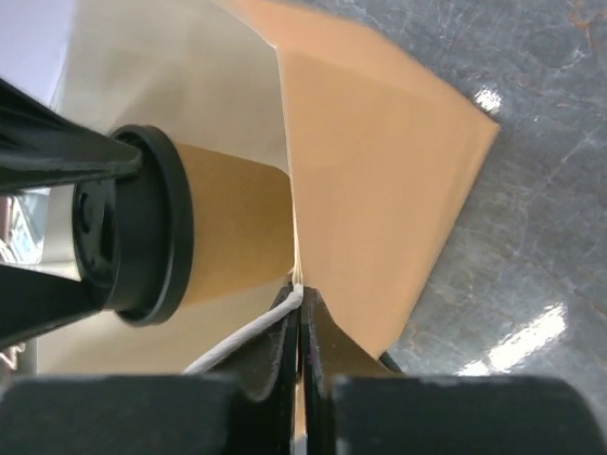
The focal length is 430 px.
Measure the spot at (x=529, y=171) to the spot at (x=171, y=221), straight line. In inches, please. No need to be exact. Answer: 11 in
Measure the spot at (x=38, y=234) to the spot at (x=475, y=317), straight line. In inches, please. No need to be exact. Answer: 30 in
Measure the spot at (x=563, y=138) to the spot at (x=461, y=257), straight line. In inches, please. No need to be exact. Answer: 5 in
In terms of depth, which comes first from the camera: the spot at (x=563, y=138) or the spot at (x=461, y=257)? Answer: the spot at (x=563, y=138)
Going by depth from the camera, is the spot at (x=136, y=135) the nearer one relative to the spot at (x=475, y=317)? Write 1 for yes and 0 for no. Answer: 1
Who is nearer to the camera, the spot at (x=529, y=171) or the spot at (x=171, y=221)? Answer: the spot at (x=171, y=221)
What is the depth value of the spot at (x=38, y=234)? In inches, please. No need to be exact. Answer: 31 in
